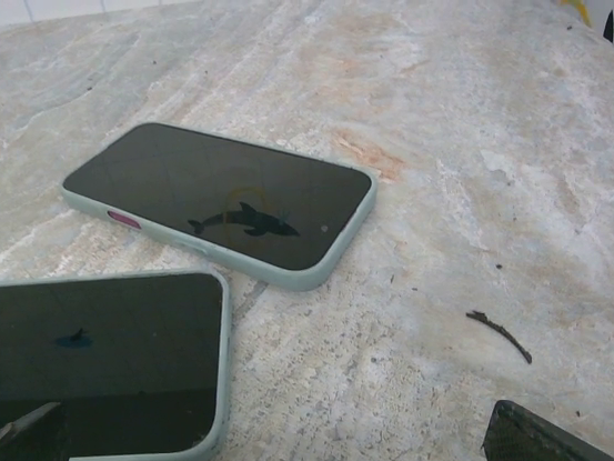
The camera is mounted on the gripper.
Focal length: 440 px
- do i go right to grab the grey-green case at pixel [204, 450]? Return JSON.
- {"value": false}
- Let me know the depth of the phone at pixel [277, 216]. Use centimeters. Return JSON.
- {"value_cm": 18.5}
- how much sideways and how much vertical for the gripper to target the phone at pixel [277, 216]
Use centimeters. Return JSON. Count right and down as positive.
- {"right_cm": 0.0, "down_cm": -1.1}
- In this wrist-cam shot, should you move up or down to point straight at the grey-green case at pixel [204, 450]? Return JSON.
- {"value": "down"}
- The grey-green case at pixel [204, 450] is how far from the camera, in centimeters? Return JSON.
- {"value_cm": 12.6}
